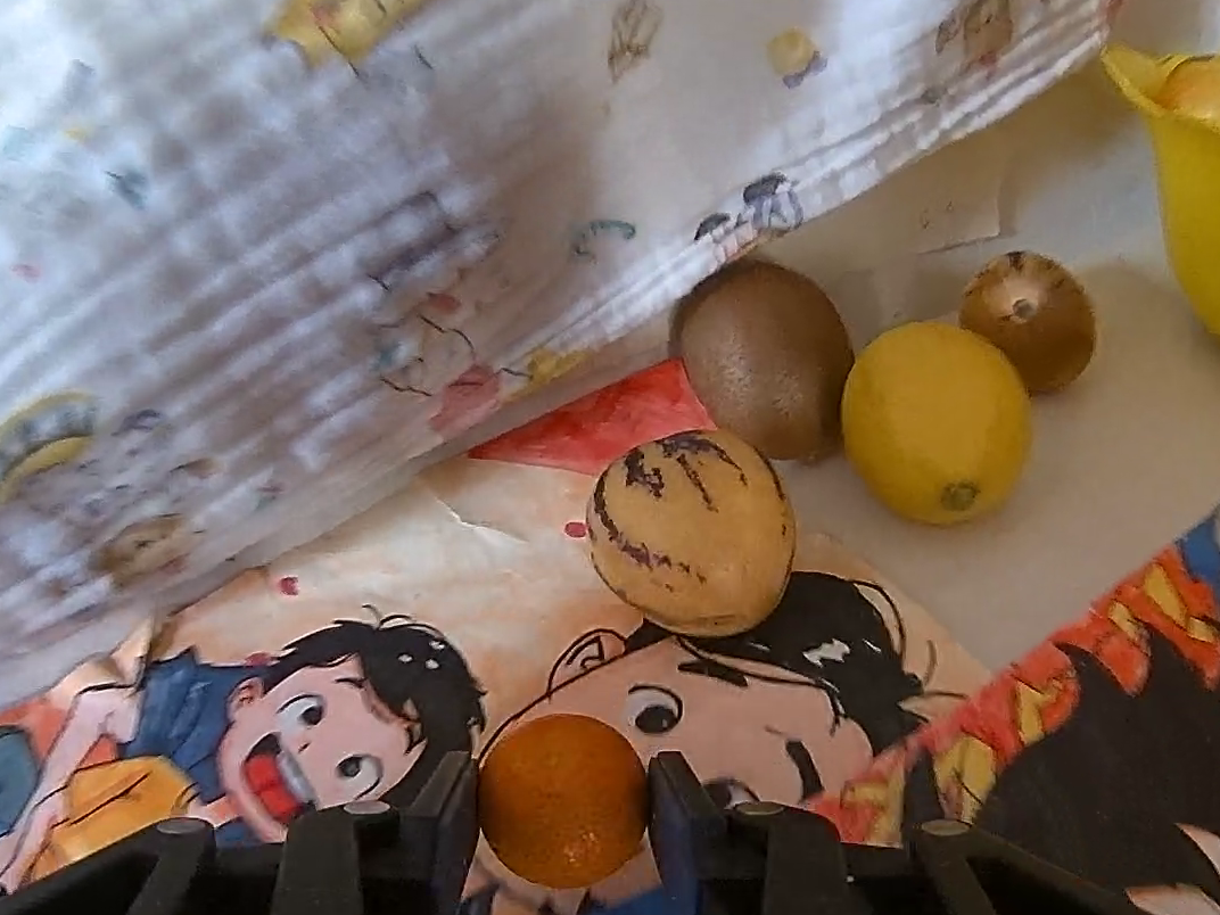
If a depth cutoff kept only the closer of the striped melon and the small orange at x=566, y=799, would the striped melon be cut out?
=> yes
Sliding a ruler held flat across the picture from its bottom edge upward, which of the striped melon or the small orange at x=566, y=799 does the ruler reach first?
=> the small orange
